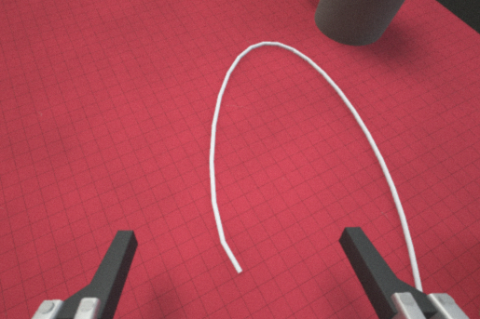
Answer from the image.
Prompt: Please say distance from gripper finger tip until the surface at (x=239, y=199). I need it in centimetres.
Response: About 6.2 cm from the surface at (x=239, y=199).

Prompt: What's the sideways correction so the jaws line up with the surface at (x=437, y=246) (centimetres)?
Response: Around 15.1 cm to the right.

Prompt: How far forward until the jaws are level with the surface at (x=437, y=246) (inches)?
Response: Roughly 1.0 in ahead of the tips.

